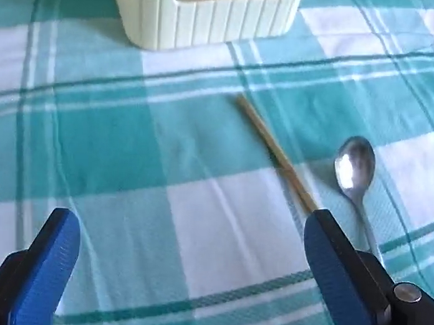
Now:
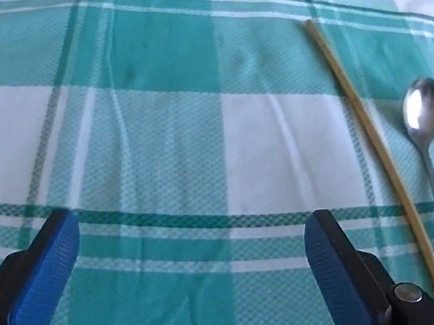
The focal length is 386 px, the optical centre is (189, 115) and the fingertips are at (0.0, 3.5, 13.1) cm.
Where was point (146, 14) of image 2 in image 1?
[87, 111]
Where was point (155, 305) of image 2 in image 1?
out of view
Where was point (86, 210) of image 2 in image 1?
[71, 314]
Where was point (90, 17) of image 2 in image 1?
[36, 122]
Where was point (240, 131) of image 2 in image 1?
[188, 220]
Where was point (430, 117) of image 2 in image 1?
[362, 176]
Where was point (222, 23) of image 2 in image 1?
[159, 110]
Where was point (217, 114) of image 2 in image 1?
[166, 208]
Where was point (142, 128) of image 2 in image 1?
[103, 231]
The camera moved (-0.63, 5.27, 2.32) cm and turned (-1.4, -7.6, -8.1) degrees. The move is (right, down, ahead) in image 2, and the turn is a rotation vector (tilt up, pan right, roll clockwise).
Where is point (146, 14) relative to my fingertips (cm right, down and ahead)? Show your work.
Same point in image 1: (87, 111)
Lens distortion: small
Without the rotation = (87, 111) rotated by (1.4, 7.6, 8.1) degrees = (142, 91)
Disparity in y = 91 − 14 = 77 px
Pixels from centre = 91 − 115 = -24 px
Depth = (focal length × move down − pixels from centre × move ahead) / disparity = (386 × 5.27 − (-24) × 2.32) / 77 = (2034.22 − (-55.68)) / 77 = 2089.9 / 77 = 27.1 cm
Right of the camera ≈ -3.1 cm
Down from the camera ≈ -7.3 cm
Offset = (right, down, depth) − fingertips = (-3.1, -7.3, 27.1) − (0.0, 3.5, 13.1) = (-3.1, -10.8, 14.0) cm
Is that point where the fingertips would close? no
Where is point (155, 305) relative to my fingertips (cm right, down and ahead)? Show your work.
Same point in image 1: out of view, so can't triangulate
Estimated depth ≈ 15.3 cm
Right of the camera ≈ -1.5 cm
Down from the camera ≈ 8.3 cm
Offset = (right, down, depth) − fingertips = (-1.5, 8.3, 15.3) − (0.0, 3.5, 13.1) = (-1.5, 4.8, 2.2) cm
Is that point where the fingertips would close? no
